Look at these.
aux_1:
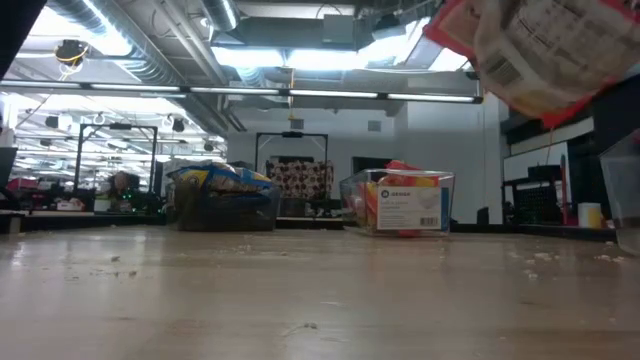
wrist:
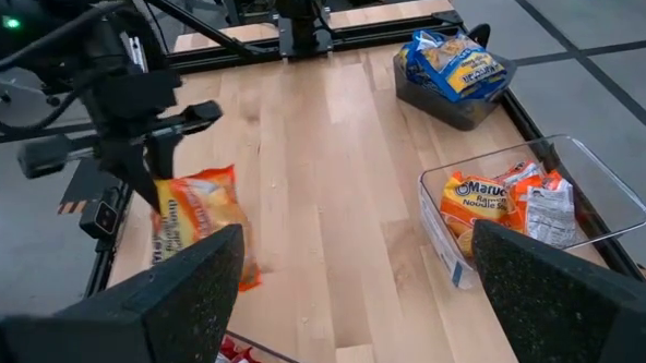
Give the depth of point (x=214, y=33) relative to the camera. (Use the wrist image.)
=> 82.5 centimeters
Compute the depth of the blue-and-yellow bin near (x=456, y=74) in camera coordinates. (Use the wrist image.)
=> 59.4 centimeters
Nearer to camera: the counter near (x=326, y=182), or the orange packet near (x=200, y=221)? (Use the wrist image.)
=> The orange packet
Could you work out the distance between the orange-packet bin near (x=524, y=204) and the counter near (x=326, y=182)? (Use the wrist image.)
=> 30.8 centimeters
